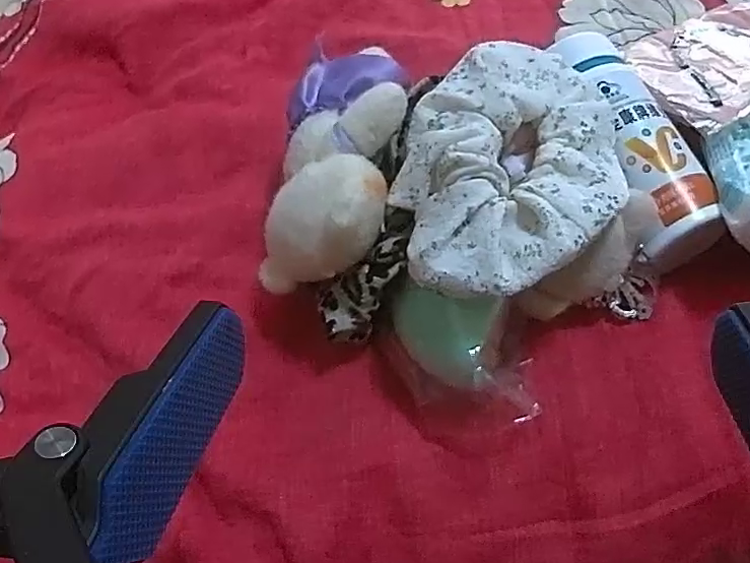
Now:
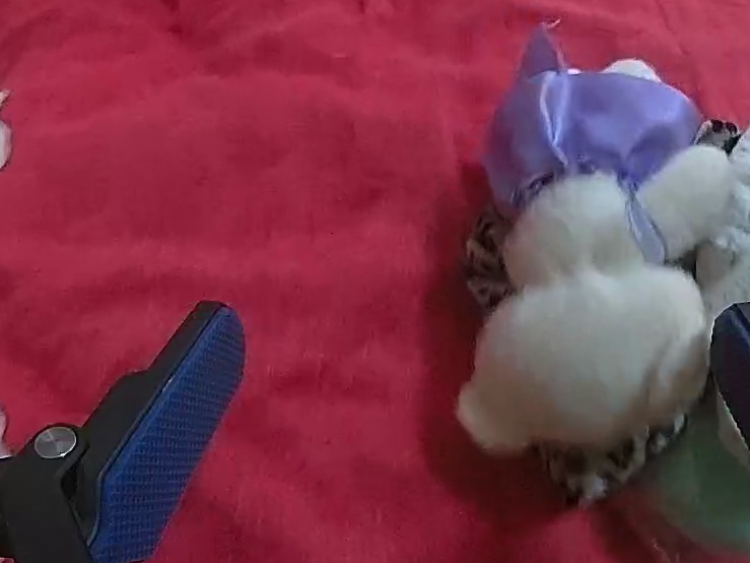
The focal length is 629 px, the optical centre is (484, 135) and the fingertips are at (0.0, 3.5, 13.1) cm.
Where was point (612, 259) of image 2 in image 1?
[321, 155]
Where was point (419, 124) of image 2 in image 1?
[272, 122]
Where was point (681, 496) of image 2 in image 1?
[408, 330]
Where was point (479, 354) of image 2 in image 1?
[265, 231]
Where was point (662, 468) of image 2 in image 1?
[394, 310]
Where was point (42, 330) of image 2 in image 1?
[34, 268]
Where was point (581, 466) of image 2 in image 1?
[334, 305]
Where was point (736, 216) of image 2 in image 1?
[415, 125]
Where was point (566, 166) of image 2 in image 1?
[309, 111]
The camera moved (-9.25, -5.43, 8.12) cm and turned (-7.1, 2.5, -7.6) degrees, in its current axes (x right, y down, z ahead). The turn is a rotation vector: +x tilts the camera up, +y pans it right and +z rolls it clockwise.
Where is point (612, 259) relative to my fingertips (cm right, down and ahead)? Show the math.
Match in image 1: (321, 155)
Lens distortion: small
With the camera's turn undone = (321, 155) rotated by (7.1, -2.5, 7.6) degrees = (294, 53)
Parallax in x = 294 − 612 = -318 px
Pixels from centre = 294 − 484 = -190 px
Depth = (focal length × move right − pixels from centre × move ahead) ÷ parallax = (629 × (-9.25) − (-190) × 8.12) ÷ (-318) = (-5818.25 − (-1542.8)) ÷ (-318) = -4275.45 ÷ (-318) = 13.4 cm
Right of the camera = (x − centre x) × depth ÷ focal length = (612 − 484) × 13.4 ÷ 629 = 2.7 cm
Down from the camera = (y − centre y) × depth ÷ focal length = (259 − 135) × 13.4 ÷ 629 = 2.6 cm
Offset = (right, down, depth) − fingertips = (2.7, 2.6, 13.4) − (0.0, 3.5, 13.1) = (2.7, -0.9, 0.3) cm
If I closed now, would that point be between the fingertips? maybe
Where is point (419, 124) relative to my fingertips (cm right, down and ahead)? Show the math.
Match in image 1: (272, 122)
Lens distortion: too large to triangulate
Depth ≈ 20.8 cm
Right of the camera = (x − centre x) × depth ÷ focal length = (419 − 484) × 20.8 ÷ 629 = -2.1 cm
Down from the camera = (y − centre y) × depth ÷ focal length = (124 − 135) × 20.8 ÷ 629 = -0.4 cm
Offset = (right, down, depth) − fingertips = (-2.1, -0.4, 20.8) − (0.0, 3.5, 13.1) = (-2.1, -3.9, 7.7) cm
If I closed now, would that point be between the fingertips? no
